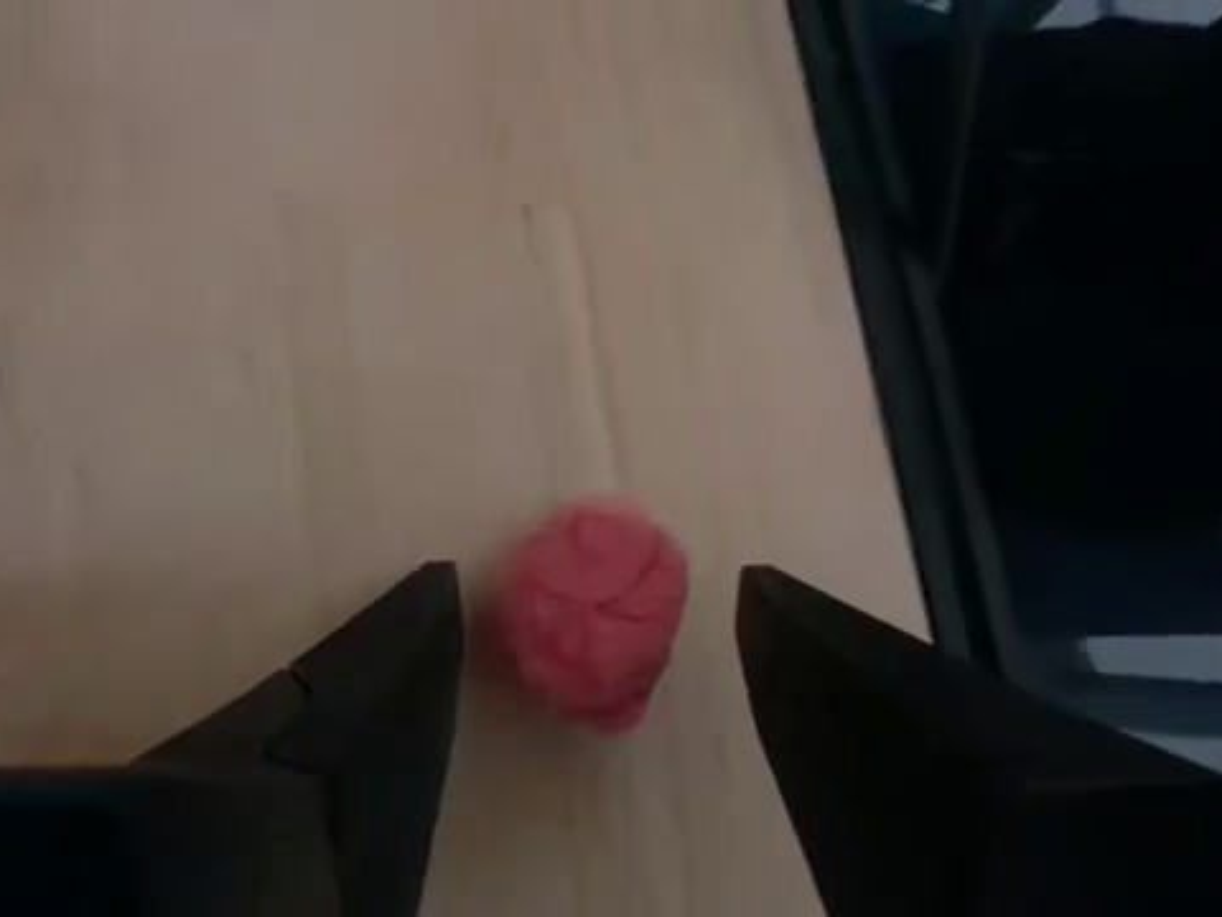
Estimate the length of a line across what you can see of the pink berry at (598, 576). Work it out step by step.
True size: about 2.7 cm
Opposite edges: (542, 701), (630, 506)
Apparent size = sqrt((630 - 542)^2 + (701 - 506)^2) = 214 px
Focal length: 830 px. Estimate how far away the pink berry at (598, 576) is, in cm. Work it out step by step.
Distance from the camera = focal length * true size / apparent size = 830 * 2.7 / 214 = 10.5 cm
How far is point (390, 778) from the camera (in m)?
0.073
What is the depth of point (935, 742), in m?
0.064
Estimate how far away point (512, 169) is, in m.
0.127
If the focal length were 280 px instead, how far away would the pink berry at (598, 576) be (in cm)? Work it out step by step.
Distance from the camera = focal length * true size / apparent size = 280 * 2.7 / 214 = 3.5 cm
